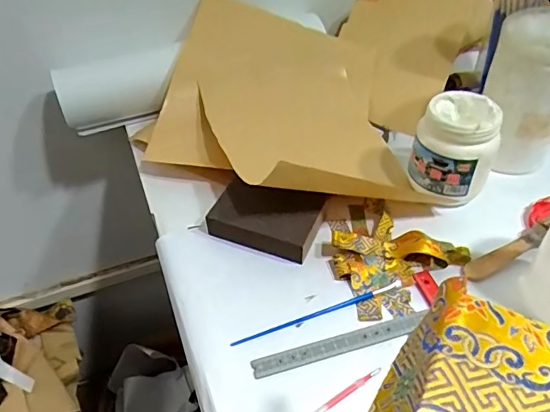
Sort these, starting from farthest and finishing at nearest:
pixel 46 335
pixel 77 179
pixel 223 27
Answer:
pixel 46 335 > pixel 77 179 > pixel 223 27

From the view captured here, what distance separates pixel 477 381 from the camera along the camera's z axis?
16.1cm

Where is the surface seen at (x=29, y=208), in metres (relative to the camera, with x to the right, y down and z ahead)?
(-0.364, 0.003, 0.721)

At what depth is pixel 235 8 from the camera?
51.5cm

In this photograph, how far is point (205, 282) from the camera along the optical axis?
42.8cm

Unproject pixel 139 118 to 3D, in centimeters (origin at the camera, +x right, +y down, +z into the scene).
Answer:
(-16.8, -10.9, 60.3)

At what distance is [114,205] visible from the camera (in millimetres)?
769

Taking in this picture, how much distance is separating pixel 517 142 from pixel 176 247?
0.360 metres

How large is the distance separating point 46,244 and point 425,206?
0.599 metres

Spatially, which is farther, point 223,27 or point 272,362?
point 223,27

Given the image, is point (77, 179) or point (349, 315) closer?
point (349, 315)

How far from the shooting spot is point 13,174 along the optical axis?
659mm

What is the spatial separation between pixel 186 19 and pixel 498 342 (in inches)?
20.89

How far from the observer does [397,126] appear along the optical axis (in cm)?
58.8

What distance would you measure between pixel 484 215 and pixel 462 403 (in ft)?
1.158

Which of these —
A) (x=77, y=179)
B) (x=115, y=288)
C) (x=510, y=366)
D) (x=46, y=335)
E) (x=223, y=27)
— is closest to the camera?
(x=510, y=366)

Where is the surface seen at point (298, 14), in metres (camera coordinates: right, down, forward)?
(0.034, -0.272, 0.689)

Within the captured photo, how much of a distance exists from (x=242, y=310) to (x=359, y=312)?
3.82 inches

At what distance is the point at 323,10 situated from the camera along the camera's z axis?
0.720m

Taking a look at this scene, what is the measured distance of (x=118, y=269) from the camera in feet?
2.793

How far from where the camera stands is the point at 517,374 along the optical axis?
162 mm

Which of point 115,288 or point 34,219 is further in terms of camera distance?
point 115,288

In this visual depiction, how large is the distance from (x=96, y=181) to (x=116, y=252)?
16.7 centimetres
